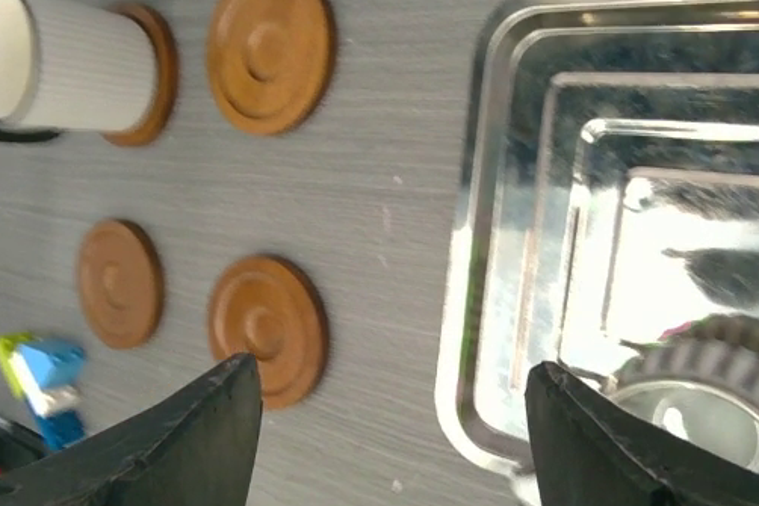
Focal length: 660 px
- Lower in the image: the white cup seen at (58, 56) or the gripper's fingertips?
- the gripper's fingertips
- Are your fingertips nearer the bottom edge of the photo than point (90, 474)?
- no
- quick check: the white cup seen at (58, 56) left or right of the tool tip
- left
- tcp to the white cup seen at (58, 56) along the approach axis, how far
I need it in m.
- 0.303 m
